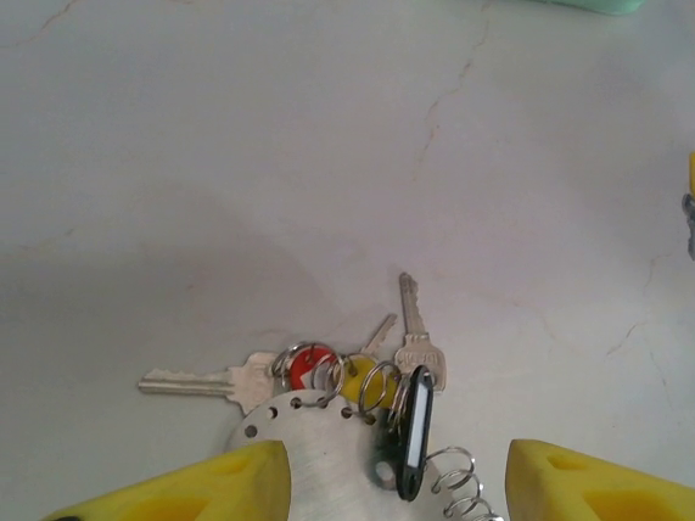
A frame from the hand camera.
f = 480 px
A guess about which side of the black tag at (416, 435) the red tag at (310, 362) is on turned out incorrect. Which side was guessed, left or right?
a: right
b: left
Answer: a
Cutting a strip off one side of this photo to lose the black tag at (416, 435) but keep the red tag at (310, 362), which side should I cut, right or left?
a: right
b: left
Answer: a
